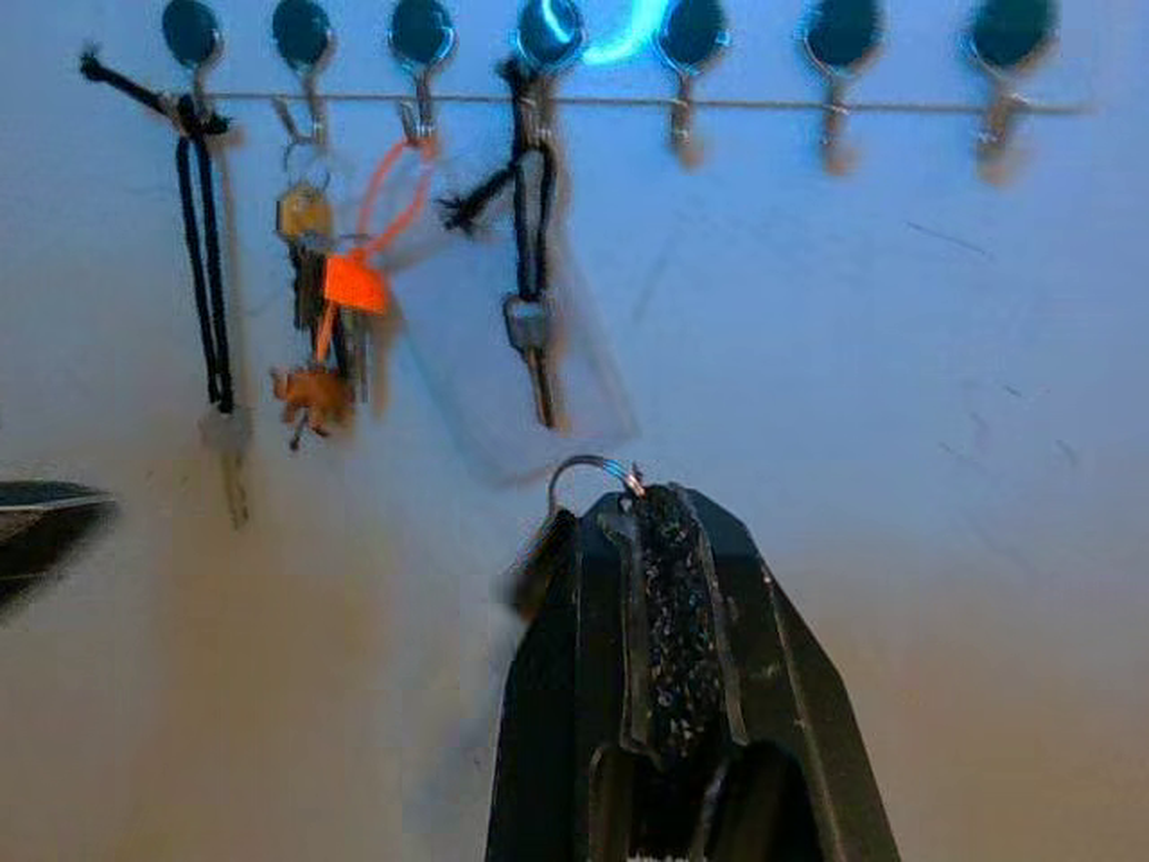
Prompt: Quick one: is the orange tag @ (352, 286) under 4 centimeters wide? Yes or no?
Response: yes

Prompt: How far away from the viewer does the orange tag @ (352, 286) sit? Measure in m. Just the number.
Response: 0.226

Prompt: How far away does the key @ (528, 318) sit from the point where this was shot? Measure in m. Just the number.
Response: 0.235

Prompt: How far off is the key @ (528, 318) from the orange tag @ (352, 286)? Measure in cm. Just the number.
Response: 5.6

